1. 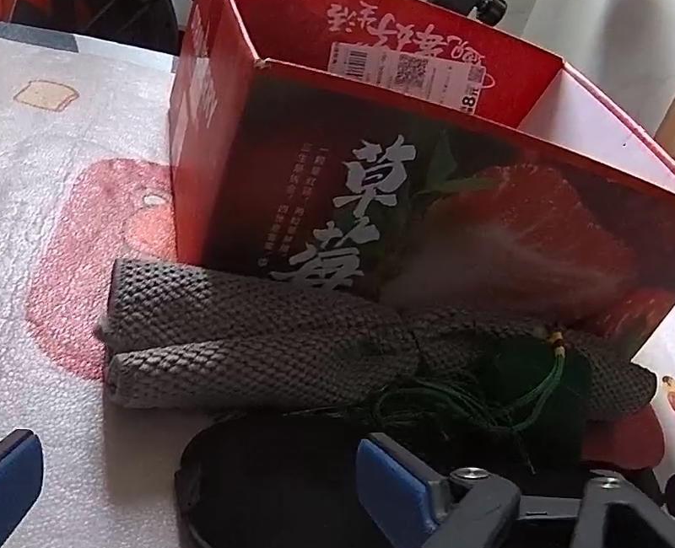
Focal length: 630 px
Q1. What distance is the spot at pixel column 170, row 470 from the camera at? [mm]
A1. Around 228 mm.

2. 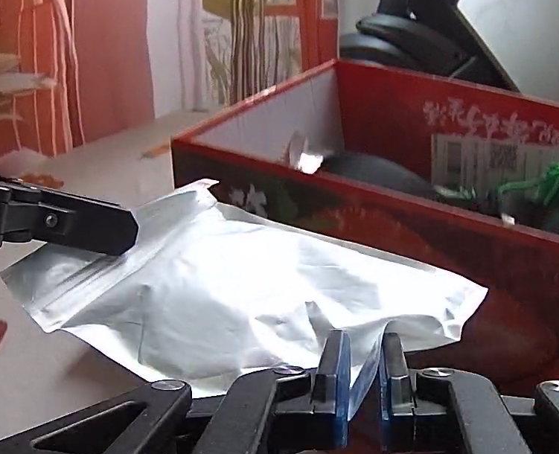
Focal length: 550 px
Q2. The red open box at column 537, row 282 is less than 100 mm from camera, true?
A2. No.

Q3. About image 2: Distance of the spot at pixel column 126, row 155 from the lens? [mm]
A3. Maybe 634 mm.

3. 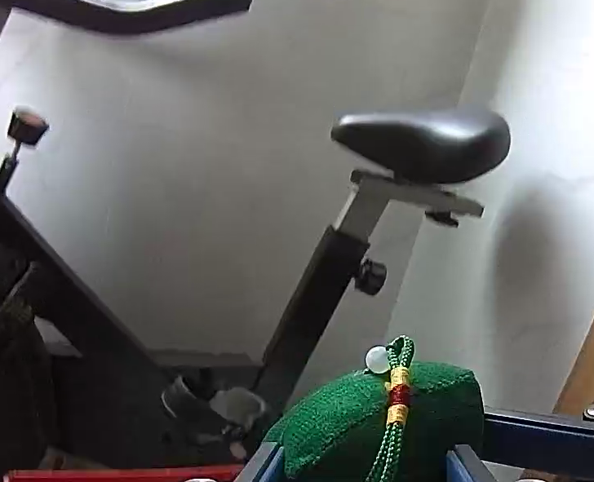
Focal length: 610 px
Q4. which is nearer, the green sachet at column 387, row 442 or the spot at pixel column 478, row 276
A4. The green sachet at column 387, row 442, by the look of it.

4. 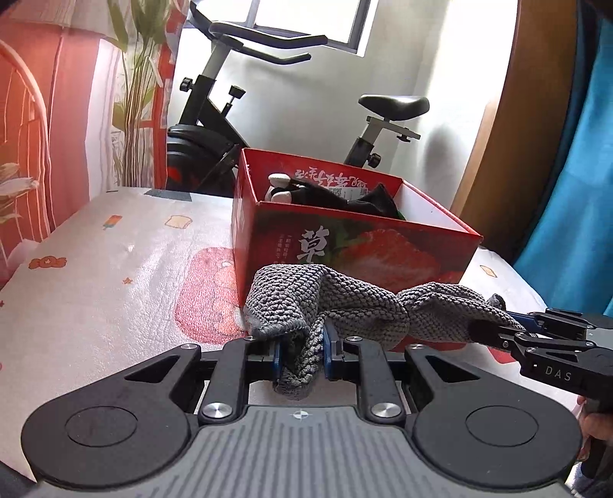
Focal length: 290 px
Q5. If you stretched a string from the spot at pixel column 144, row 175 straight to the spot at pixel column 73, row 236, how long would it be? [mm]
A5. About 376 mm apart.

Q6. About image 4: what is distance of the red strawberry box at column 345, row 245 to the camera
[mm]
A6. 288 mm from the camera.

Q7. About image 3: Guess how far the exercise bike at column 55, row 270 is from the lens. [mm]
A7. 796 mm from the camera.

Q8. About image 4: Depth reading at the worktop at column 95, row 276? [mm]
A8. About 288 mm.

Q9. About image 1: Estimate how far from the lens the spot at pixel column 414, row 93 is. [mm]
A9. About 485 mm from the camera.

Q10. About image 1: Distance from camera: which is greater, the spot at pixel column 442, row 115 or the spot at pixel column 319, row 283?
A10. The spot at pixel column 319, row 283 sits farther back.

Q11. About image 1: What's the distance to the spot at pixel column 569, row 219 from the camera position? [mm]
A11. Looks like 299 mm.

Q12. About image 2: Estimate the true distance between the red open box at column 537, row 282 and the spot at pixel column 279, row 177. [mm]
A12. I'd say 147 mm.

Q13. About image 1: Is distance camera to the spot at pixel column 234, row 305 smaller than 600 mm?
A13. Yes.

